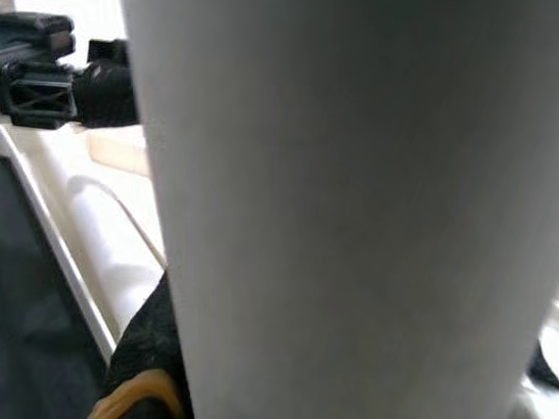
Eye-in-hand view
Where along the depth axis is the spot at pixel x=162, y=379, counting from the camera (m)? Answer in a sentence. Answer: The spot at pixel x=162, y=379 lies at roughly 0.065 meters from the camera.
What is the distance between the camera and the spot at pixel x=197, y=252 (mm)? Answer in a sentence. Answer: Relative to the camera, the spot at pixel x=197, y=252 sits at a depth of 57 millimeters.
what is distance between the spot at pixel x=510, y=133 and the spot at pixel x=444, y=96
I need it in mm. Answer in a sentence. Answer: The actual distance between the spot at pixel x=510, y=133 and the spot at pixel x=444, y=96 is close to 9 millimeters.
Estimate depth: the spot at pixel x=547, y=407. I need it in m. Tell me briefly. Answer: The depth of the spot at pixel x=547, y=407 is 0.066 meters.
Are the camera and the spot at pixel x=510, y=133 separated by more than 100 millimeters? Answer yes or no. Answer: no
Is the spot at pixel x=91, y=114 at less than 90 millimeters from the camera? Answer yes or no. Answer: no
